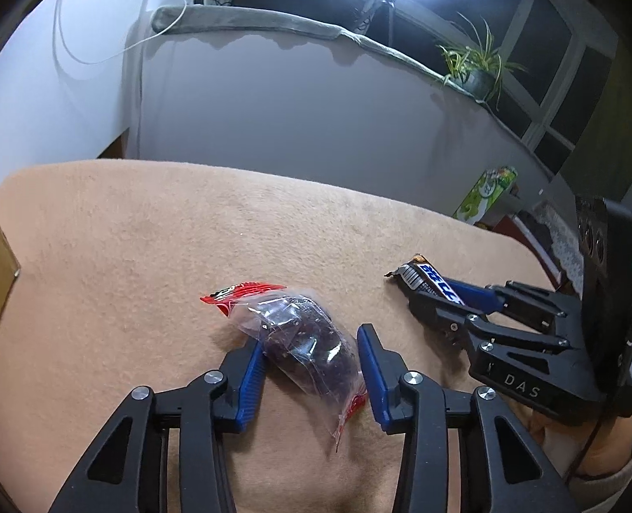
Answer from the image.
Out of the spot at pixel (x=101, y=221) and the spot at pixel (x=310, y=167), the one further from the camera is the spot at pixel (x=310, y=167).
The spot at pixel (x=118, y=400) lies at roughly 0.072 metres from the camera.
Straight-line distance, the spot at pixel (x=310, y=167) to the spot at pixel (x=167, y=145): 0.397 metres.
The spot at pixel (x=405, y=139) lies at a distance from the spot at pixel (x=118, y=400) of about 0.770 metres.
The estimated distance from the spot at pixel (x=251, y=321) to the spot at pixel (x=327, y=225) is 0.112 metres.
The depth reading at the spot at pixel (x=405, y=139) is 0.636 metres.
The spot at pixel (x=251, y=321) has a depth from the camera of 0.105 metres.
